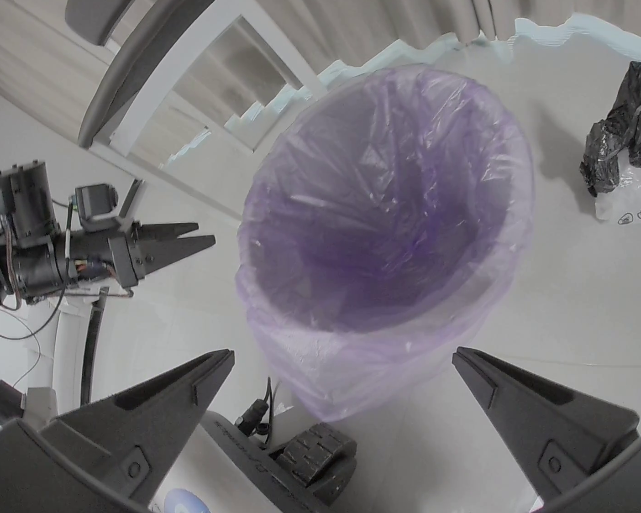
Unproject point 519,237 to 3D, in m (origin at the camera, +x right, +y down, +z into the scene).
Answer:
(0.096, -0.008, 0.091)

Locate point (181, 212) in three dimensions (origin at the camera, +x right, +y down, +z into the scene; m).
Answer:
(-0.676, -0.203, 1.047)

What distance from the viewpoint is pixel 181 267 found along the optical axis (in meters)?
0.843

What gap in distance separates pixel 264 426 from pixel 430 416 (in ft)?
0.888

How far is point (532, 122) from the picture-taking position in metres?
0.278

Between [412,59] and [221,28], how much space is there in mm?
531

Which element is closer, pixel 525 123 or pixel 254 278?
pixel 254 278

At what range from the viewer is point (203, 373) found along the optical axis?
7.5 centimetres

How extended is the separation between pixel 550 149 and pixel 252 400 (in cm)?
72.4

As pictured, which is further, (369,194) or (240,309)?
(240,309)

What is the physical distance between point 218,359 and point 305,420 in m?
0.387

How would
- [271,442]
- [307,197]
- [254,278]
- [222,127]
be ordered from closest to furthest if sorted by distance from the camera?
[254,278], [307,197], [271,442], [222,127]

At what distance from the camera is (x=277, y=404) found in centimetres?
42.0

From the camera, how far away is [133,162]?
354 millimetres

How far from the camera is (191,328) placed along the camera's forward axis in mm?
673

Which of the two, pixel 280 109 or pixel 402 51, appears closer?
pixel 402 51

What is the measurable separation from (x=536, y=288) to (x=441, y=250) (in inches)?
5.94

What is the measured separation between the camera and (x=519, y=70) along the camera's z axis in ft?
0.995

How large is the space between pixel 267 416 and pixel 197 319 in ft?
1.222

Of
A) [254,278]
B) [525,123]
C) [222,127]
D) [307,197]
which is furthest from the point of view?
[222,127]

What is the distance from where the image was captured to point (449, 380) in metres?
0.272

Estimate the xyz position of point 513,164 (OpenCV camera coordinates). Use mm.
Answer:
(101, -47, 95)

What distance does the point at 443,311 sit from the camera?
0.107 m
